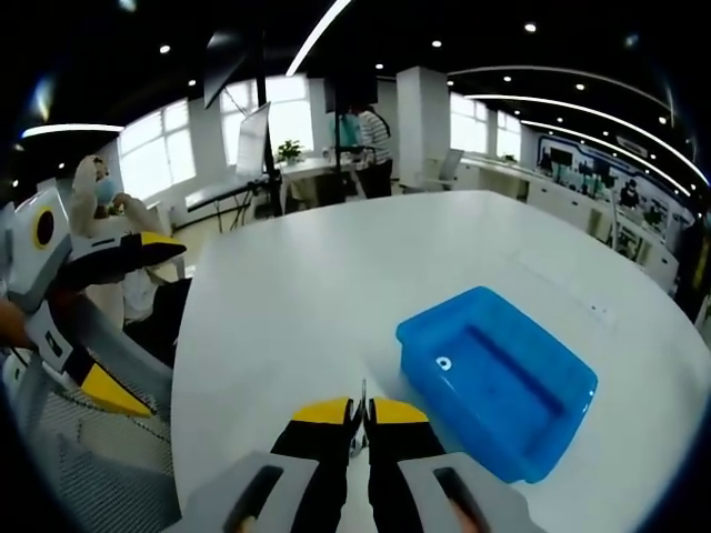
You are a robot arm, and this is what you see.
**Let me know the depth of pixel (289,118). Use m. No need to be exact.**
approx. 3.34 metres

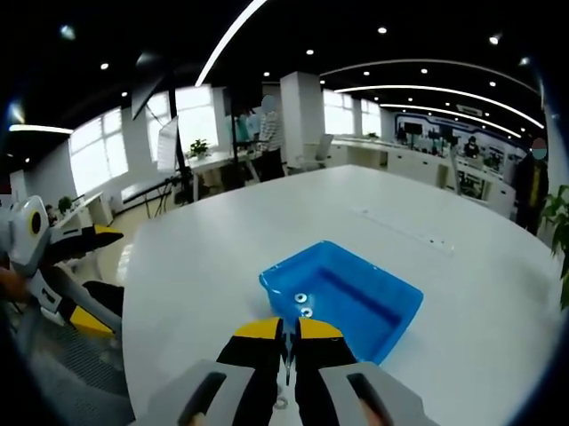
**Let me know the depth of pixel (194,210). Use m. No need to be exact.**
approx. 0.59 metres

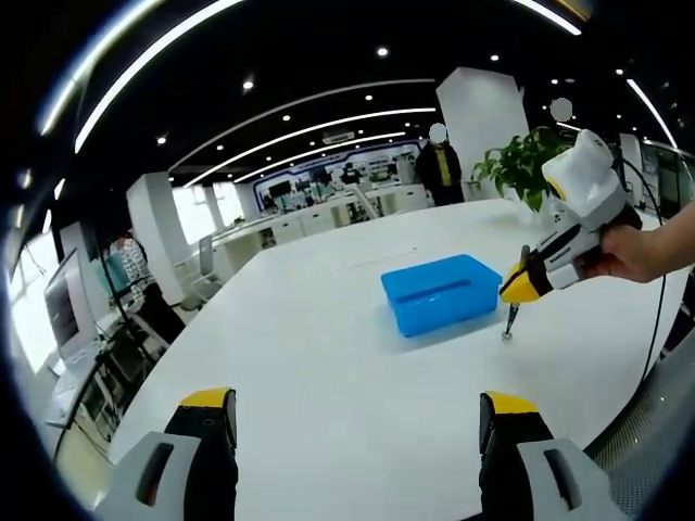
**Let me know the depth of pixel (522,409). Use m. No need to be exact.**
approx. 0.07 metres

